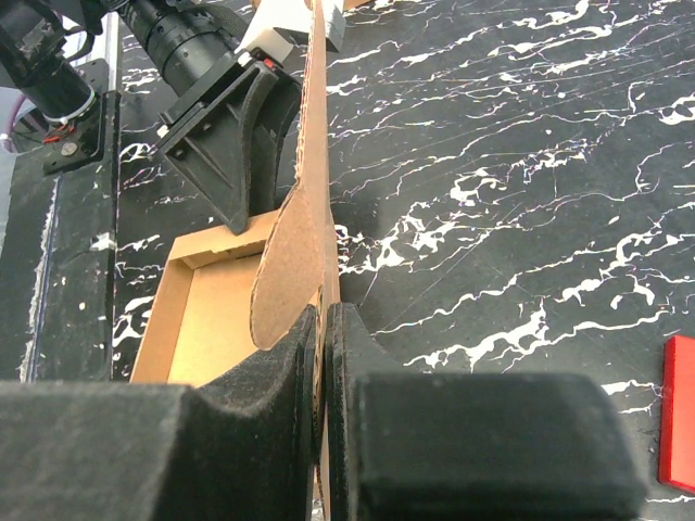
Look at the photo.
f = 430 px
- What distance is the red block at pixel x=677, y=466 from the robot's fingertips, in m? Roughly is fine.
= 0.22
